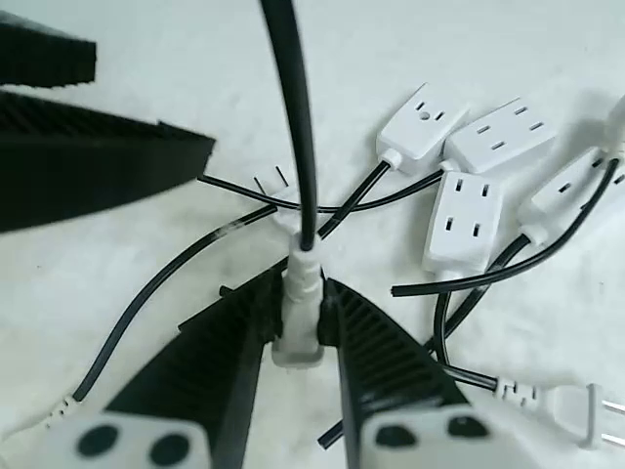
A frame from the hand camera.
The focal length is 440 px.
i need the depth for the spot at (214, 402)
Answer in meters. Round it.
0.08 meters
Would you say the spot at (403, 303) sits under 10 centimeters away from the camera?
no
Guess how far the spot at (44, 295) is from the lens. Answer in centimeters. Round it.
23 centimeters
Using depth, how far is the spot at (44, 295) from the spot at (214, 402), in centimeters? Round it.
18 centimeters
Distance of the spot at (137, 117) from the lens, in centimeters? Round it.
29 centimeters
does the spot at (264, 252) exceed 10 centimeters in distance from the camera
yes
